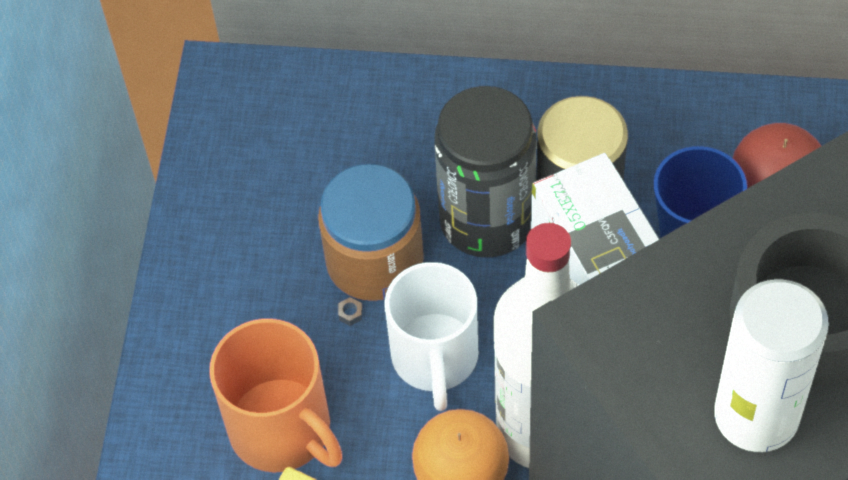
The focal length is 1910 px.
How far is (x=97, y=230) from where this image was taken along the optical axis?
179.1 cm

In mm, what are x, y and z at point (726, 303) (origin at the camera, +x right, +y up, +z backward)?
(197, -41, -1245)

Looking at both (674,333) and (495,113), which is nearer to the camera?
(674,333)

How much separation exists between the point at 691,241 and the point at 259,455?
1.414 ft

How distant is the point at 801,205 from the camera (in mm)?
1279

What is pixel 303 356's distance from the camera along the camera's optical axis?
1521mm

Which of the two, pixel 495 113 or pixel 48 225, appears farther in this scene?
pixel 48 225

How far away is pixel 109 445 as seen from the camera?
5.121ft

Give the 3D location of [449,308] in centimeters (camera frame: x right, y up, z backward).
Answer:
(2.1, -5.7, -159.1)

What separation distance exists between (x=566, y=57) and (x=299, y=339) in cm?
57.2

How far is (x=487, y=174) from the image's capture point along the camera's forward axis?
1.520 meters

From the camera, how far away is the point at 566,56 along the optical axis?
194.0cm

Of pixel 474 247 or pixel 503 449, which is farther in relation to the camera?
pixel 474 247

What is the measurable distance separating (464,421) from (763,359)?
0.440 meters

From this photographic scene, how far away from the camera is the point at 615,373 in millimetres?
1222

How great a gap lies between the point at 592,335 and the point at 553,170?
13.80 inches

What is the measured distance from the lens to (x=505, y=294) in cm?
139.5
